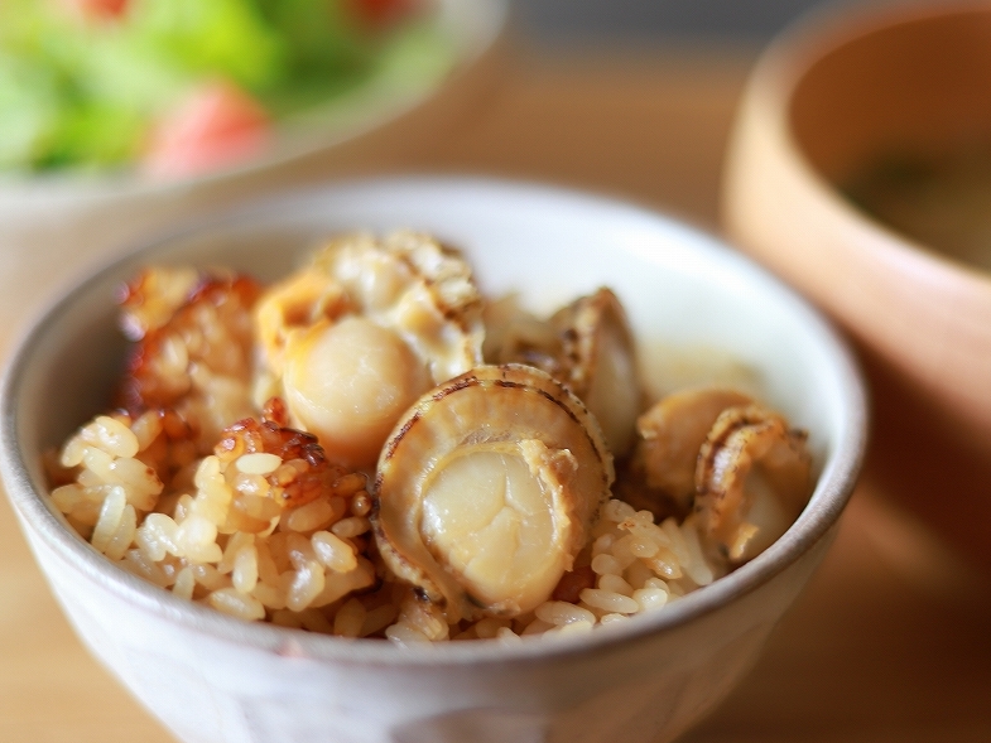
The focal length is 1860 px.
- Okay, the tomato slice near x=207, y=131 versus the scallop near x=489, y=491: which one's closer to the camera? Reply in plain English.
- In this photo, of the tomato slice near x=207, y=131 and the scallop near x=489, y=491, the one closer to the camera is the scallop.
- How far away from the viewer does the white ceramic bowl near x=445, y=689 sit? Reply in plain English.
- The white ceramic bowl near x=445, y=689 sits 23 centimetres from the camera.
- Tell me which of the spot at x=730, y=488 and the spot at x=370, y=44 is more distant from the lens. Reply in plain English.
- Comparing the spot at x=370, y=44 and the spot at x=730, y=488, the more distant object is the spot at x=370, y=44.
- Let me know the depth of the spot at x=700, y=326. Reply in plain English.
- The spot at x=700, y=326 lies at roughly 32 centimetres from the camera.
- Tell me the distance from the viewpoint to the spot at x=47, y=235. Reply in plain English.
- Relative to the camera, the spot at x=47, y=235 sits at a depth of 36 centimetres.
